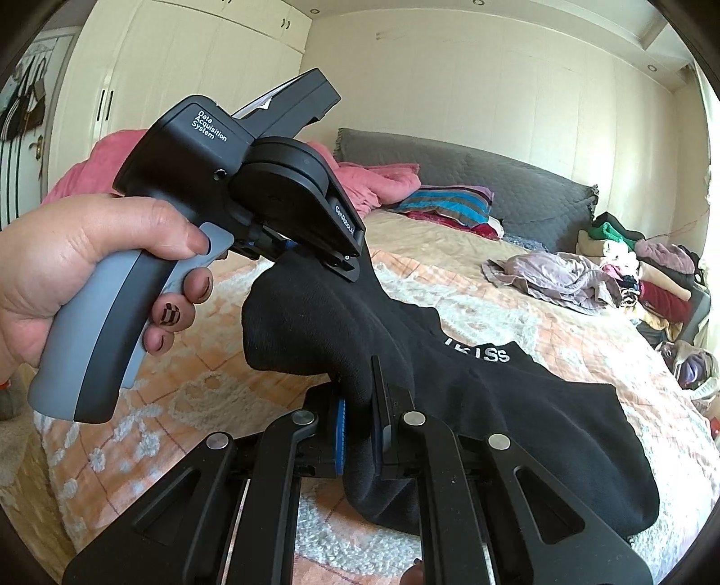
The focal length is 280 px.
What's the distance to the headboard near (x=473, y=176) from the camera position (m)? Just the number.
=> 1.76
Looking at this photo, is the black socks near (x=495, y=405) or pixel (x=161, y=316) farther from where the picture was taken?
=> black socks near (x=495, y=405)
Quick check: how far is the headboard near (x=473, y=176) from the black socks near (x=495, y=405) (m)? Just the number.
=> 1.96
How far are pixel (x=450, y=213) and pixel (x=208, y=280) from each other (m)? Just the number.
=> 1.67
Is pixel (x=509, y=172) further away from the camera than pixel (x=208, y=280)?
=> yes
